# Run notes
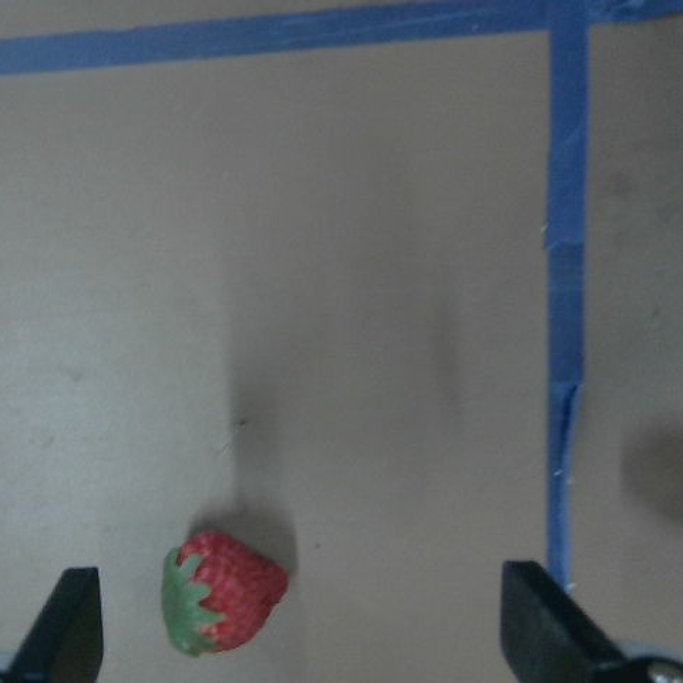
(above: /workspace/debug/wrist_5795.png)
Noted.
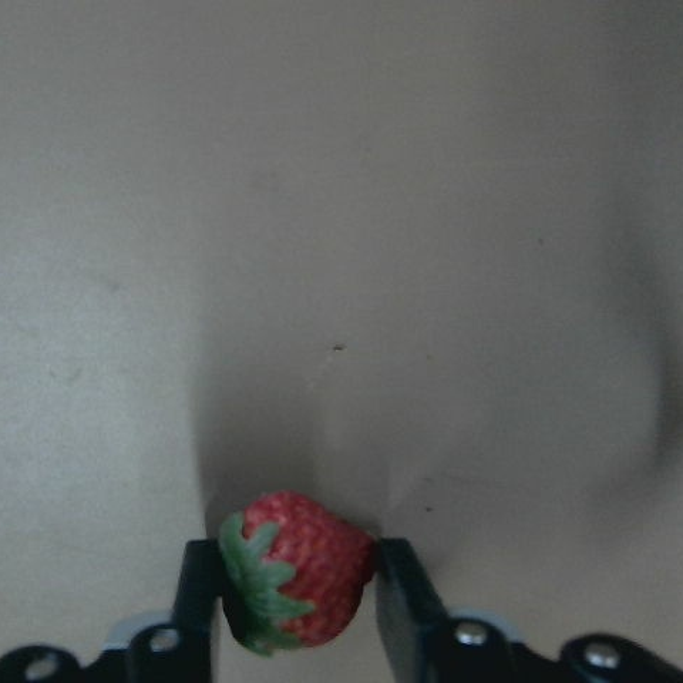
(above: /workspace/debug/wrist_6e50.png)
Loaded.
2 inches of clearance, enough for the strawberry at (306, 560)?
yes
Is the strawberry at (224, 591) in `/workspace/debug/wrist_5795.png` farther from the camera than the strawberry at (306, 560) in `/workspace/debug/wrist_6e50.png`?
yes
